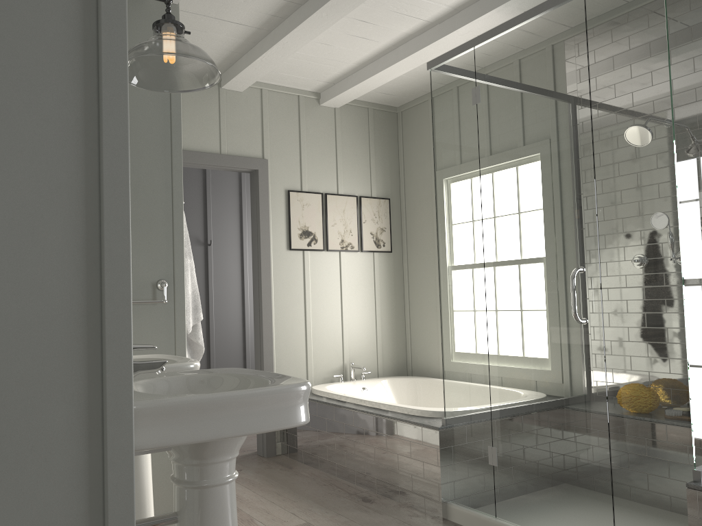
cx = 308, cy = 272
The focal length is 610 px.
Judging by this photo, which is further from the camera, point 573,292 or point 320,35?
point 320,35

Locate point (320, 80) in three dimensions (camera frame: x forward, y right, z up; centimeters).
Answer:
(456, 9, 145)

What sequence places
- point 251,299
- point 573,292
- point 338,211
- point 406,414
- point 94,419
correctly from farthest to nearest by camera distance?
point 251,299 → point 338,211 → point 406,414 → point 573,292 → point 94,419

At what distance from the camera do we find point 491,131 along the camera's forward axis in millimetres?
2830

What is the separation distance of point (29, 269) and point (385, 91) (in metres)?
4.16

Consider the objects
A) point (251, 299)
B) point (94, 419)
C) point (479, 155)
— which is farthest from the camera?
point (251, 299)

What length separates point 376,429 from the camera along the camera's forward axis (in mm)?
3489

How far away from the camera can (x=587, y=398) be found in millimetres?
2411

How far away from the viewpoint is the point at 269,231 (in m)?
4.50

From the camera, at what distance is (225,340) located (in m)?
5.70

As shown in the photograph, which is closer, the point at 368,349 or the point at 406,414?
the point at 406,414

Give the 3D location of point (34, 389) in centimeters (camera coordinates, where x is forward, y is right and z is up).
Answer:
(110, -50, -21)

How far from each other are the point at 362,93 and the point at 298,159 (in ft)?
2.26

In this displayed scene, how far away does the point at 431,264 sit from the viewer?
4.90 meters

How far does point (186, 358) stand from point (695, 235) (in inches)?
77.1

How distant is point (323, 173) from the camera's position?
4818 millimetres

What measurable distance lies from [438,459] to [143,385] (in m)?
1.80

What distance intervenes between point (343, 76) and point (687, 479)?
11.2 feet

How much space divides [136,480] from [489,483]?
5.27 ft

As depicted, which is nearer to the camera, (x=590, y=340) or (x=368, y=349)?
(x=590, y=340)

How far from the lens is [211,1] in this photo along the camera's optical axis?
3.34m

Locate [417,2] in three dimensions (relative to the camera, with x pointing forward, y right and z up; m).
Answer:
(3.41, 0.61, 1.52)

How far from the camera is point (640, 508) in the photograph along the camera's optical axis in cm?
223
